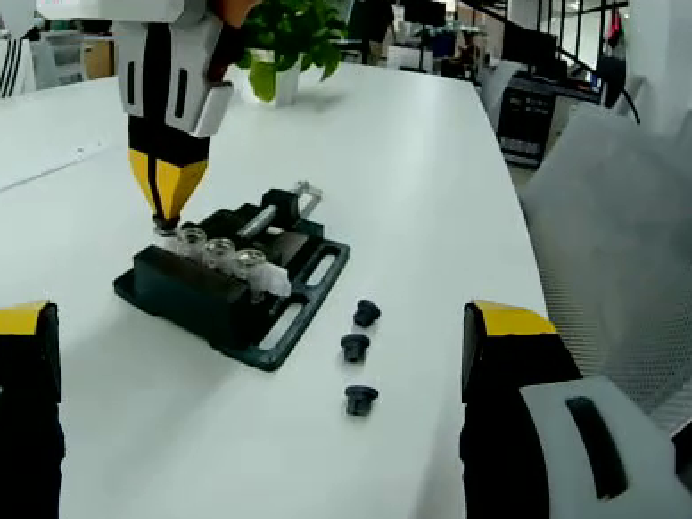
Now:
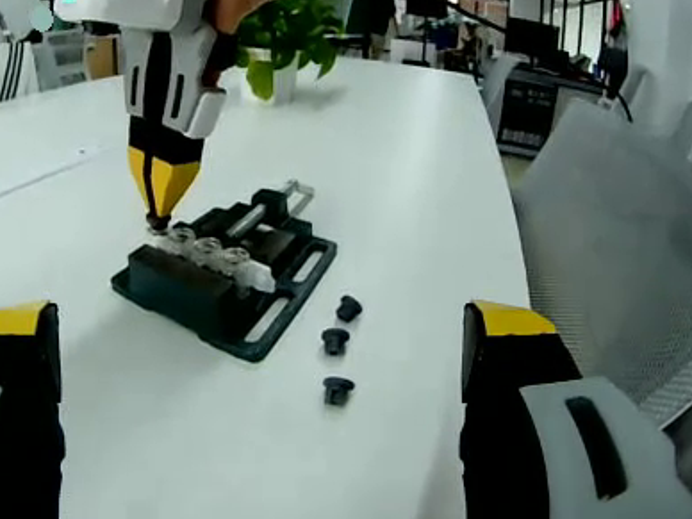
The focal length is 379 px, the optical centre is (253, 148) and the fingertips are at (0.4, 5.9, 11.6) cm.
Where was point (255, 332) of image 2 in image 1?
[270, 339]
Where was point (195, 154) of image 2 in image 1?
[201, 153]
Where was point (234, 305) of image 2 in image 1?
[247, 310]
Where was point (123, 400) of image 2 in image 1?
[128, 410]
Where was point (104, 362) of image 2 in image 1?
[107, 366]
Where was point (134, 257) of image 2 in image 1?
[140, 258]
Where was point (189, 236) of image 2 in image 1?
[200, 237]
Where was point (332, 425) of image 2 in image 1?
[352, 435]
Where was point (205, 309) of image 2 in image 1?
[217, 314]
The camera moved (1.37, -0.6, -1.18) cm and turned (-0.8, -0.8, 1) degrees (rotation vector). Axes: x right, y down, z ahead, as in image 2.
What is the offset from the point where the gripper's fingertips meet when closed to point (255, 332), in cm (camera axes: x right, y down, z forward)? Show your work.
Match in image 1: (270, 339)
Lens distortion: too large to triangulate
Depth ≈ 23.8 cm
Right of the camera ≈ 0.1 cm
Down from the camera ≈ 12.7 cm
From the fingertips = (right, down, depth) − fingertips = (0.1, 12.7, 23.8) − (0.4, 5.9, 11.6) = (-0.3, 6.8, 12.2) cm
Would the fingertips close on that exact spot? no
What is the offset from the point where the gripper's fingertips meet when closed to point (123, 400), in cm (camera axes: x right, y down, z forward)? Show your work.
Match in image 1: (128, 410)
Lens distortion: too large to triangulate
Depth ≈ 17.8 cm
Right of the camera ≈ -7.7 cm
Down from the camera ≈ 15.0 cm
From the fingertips = (right, down, depth) − fingertips = (-7.7, 15.0, 17.8) − (0.4, 5.9, 11.6) = (-8.1, 9.1, 6.2) cm
Would the fingertips close on that exact spot? no
